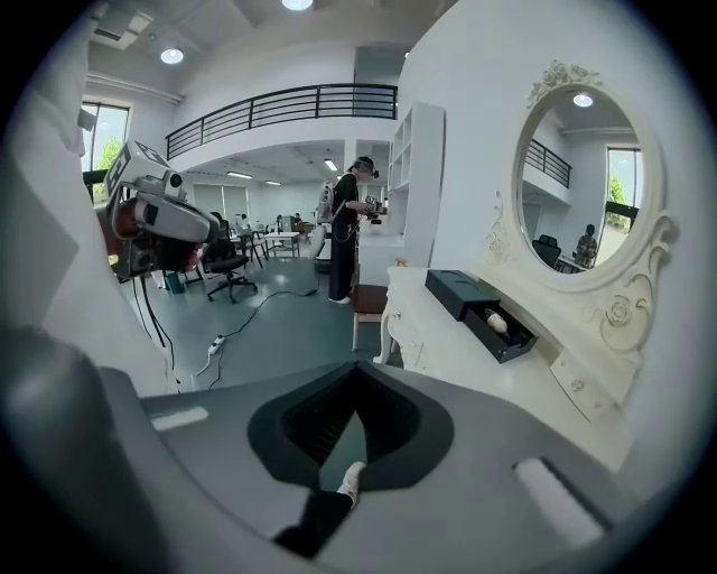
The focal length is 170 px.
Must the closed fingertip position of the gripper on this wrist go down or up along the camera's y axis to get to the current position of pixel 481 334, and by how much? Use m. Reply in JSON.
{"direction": "down", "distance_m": 0.090}

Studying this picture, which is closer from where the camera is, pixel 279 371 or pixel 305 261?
pixel 279 371

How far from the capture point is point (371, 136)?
9.634ft

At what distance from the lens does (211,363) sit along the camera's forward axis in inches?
44.82

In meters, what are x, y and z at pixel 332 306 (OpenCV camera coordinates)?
(-0.311, 0.284, 2.054)

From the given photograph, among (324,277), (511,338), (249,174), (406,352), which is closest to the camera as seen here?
(511,338)

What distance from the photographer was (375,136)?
293.0 cm

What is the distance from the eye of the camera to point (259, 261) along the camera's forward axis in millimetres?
3244

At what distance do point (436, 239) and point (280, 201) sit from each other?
5364 millimetres

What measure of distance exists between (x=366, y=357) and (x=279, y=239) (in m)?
3.61

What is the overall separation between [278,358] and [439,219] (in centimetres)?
181.2

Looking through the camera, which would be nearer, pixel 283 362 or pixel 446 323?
pixel 446 323

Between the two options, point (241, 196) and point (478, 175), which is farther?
point (241, 196)

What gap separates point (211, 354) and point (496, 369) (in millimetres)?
1980

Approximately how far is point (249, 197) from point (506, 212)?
6.69m

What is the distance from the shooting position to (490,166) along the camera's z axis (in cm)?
61.3

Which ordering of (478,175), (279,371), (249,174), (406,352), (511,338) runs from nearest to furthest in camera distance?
(511,338) < (406,352) < (478,175) < (279,371) < (249,174)

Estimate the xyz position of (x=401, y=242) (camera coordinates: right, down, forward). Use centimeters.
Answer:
(42.4, -39.2, 158.5)

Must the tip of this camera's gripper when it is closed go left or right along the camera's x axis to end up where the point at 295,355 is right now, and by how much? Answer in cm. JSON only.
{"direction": "left", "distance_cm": 52.9}

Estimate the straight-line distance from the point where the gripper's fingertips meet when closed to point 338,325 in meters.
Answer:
1.69

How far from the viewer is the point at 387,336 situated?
1086 millimetres

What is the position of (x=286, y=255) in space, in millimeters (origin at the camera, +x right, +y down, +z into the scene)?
(-1806, -719, 4091)

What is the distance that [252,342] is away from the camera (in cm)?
144.3

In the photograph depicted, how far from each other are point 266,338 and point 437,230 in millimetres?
1879

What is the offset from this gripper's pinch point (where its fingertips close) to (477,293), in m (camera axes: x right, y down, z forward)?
(0.409, -0.020, 0.393)

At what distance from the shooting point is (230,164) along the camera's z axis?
12.163 ft

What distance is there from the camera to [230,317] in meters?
1.74
